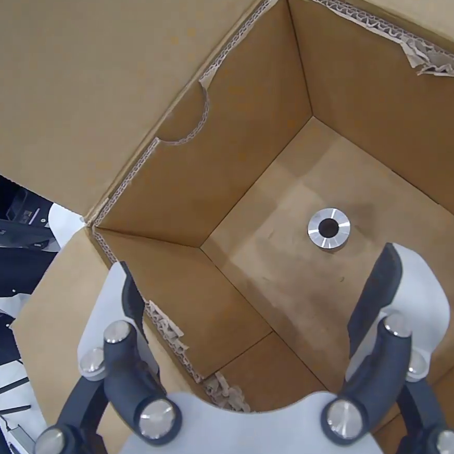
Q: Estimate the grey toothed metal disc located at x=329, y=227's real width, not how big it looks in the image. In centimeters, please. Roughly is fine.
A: 4
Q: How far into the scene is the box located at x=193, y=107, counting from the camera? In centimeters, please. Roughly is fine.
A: 19
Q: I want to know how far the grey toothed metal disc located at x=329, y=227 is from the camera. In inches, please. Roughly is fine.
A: 9
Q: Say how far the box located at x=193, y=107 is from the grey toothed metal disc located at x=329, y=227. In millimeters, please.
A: 152
